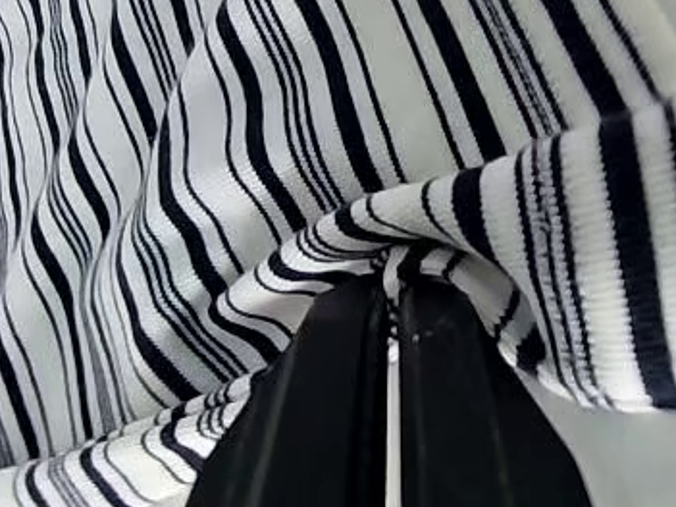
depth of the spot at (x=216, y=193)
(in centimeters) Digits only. 13.1
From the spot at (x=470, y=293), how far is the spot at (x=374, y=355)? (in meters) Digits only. 0.015
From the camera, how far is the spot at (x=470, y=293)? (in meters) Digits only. 0.073
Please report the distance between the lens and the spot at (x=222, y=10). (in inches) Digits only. 6.0
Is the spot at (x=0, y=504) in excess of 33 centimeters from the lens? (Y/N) N
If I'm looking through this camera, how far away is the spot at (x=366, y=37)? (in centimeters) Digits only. 12.2
